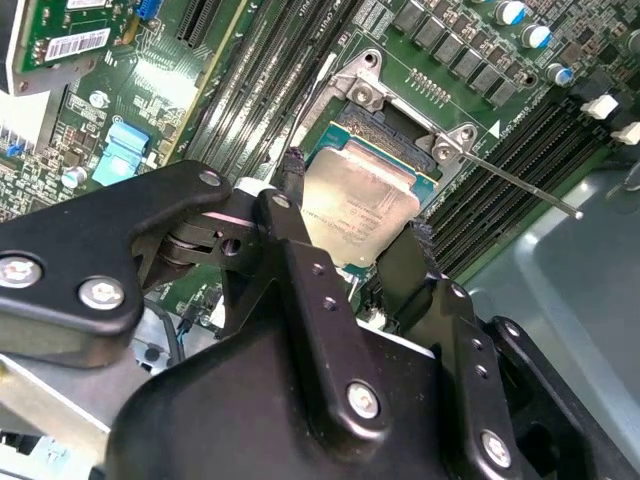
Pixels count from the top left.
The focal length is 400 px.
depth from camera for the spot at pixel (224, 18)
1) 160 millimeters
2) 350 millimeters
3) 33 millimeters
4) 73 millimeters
1)
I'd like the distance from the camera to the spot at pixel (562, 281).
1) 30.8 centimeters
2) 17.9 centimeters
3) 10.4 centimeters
2)
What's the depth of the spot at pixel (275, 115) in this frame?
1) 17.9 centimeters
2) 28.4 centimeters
1)
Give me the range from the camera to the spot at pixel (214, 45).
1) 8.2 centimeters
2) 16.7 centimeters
2)
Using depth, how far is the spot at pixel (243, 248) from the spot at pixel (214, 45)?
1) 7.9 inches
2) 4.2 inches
2)
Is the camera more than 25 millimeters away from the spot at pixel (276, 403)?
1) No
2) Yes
2)
